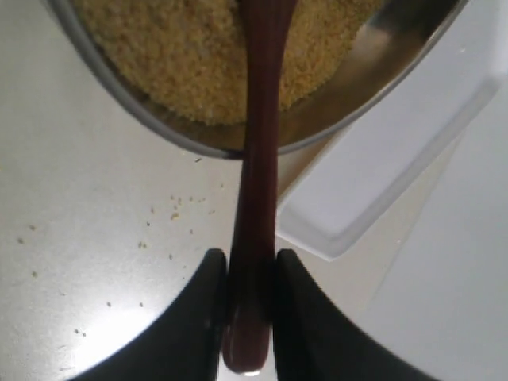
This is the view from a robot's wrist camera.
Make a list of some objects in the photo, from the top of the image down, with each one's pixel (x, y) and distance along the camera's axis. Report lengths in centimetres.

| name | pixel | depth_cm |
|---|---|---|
| metal bowl | [398, 36] | 13.6 |
| brown granular food | [189, 56] | 9.5 |
| white plastic tray | [360, 174] | 33.7 |

